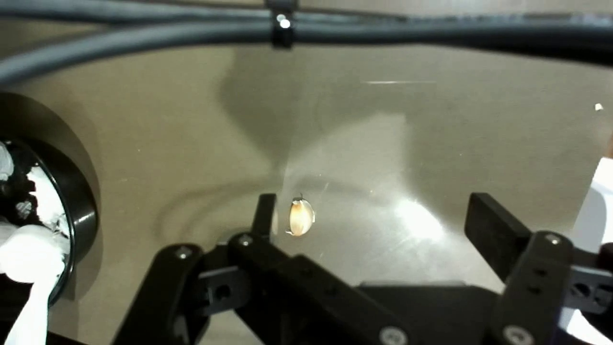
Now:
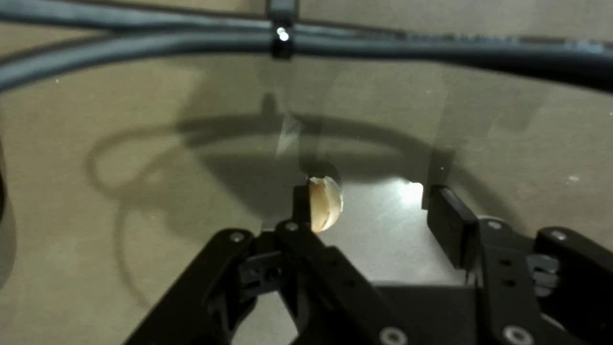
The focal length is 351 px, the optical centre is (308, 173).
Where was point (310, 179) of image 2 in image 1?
[293, 202]
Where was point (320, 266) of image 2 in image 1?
on the gripper
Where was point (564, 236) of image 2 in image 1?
on the gripper
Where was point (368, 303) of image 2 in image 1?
on the gripper
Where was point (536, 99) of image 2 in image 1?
[419, 149]
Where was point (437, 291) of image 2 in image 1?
on the gripper
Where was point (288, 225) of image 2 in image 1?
on the gripper
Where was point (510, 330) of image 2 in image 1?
on the gripper
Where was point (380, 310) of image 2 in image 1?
on the gripper
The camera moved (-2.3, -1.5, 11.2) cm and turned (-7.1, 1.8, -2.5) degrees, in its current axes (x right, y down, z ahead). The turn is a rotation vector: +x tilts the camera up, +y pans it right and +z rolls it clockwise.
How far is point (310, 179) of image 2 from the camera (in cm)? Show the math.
Match in image 1: (293, 202)
Lens distortion: small
With the camera's turn undone = (293, 202) rotated by (7.1, -1.8, 2.5) degrees = (282, 158)
Disparity in x = 282 - 310 = -28 px
Pixels from centre = 282 - 308 = -26 px
Depth = (focal length * move right - pixels from centre * move ahead) / disparity = (351 * (-2.3) - (-26) * 11.2) / (-28) = (-807.3 - (-291.2)) / (-28) = -516.1 / (-28) = 18.4 cm
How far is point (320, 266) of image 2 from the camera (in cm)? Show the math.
Match in image 1: it moves with the camera, so can't triangulate
Depth by eye: about 9.4 cm
